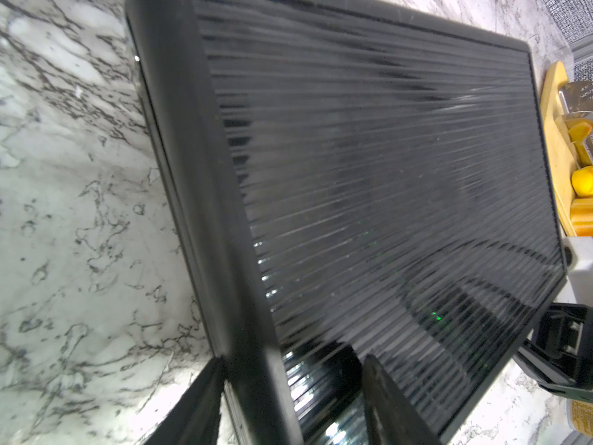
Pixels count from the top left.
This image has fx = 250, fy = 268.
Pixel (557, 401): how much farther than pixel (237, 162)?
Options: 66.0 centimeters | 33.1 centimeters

33.1 centimeters

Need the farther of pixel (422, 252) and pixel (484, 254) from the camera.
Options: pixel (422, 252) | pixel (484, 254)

pixel (484, 254)

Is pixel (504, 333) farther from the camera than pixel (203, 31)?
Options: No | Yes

Yes

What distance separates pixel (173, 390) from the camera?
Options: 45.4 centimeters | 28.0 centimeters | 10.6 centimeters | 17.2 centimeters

10.6 centimeters

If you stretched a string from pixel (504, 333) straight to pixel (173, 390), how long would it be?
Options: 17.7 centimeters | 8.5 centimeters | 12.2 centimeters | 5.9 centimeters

17.7 centimeters

